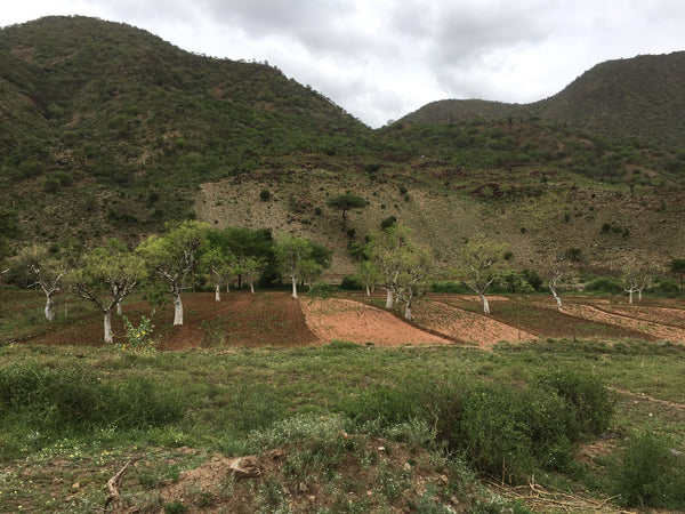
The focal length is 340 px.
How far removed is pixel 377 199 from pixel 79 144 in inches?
2372

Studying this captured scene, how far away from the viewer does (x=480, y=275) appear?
97.3 feet

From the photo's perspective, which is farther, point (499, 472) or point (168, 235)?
point (168, 235)

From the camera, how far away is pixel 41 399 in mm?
6574

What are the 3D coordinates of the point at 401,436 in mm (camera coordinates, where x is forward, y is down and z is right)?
(5566, 2930, 958)

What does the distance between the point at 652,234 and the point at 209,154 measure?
8320 centimetres

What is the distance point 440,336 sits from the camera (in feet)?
73.7

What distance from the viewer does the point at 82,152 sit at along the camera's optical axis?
6525cm

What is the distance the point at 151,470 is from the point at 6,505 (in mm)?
1468

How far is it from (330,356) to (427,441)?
10.1 m

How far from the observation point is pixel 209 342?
64.6 ft

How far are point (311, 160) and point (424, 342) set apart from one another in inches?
2461

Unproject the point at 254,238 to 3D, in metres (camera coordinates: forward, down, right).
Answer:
(40.22, -2.22, -10.42)

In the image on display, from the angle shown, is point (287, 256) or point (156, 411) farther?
point (287, 256)

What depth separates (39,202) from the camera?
161 feet

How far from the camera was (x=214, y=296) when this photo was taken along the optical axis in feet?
110

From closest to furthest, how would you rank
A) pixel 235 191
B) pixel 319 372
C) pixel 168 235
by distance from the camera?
pixel 319 372
pixel 168 235
pixel 235 191

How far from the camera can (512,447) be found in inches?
238

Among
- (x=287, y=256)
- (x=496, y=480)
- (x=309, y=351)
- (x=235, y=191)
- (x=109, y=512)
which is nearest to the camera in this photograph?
(x=109, y=512)

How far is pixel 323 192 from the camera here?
64.4m

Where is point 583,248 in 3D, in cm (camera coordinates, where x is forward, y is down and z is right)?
(5569, -140, 3937)

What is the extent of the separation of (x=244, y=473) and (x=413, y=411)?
3.29 m

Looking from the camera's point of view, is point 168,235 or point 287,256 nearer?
point 168,235
